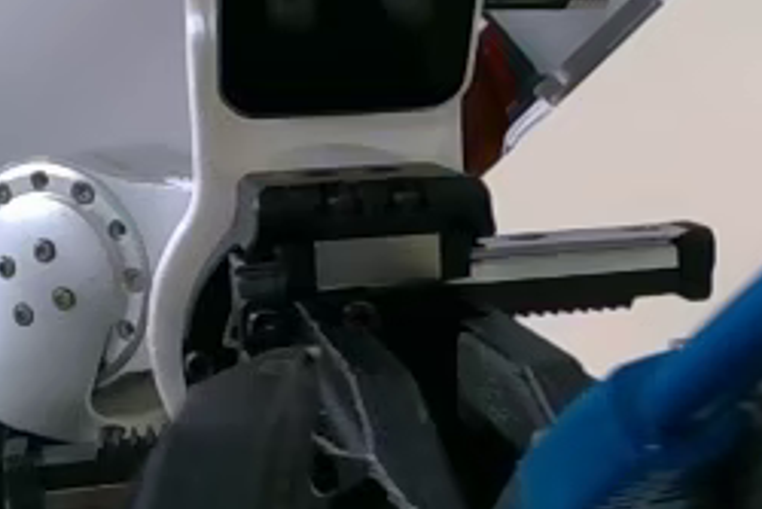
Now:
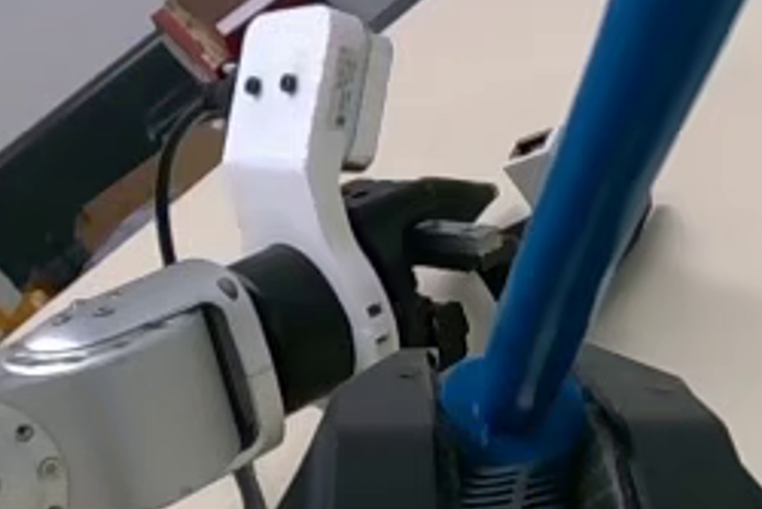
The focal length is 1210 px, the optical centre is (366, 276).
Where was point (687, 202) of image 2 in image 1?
out of view
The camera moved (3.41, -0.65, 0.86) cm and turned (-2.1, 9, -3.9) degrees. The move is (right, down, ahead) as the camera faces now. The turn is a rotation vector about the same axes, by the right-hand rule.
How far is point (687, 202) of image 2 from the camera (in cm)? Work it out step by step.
Match in image 1: out of view, so can't triangulate
Estimated depth ≈ 37.5 cm
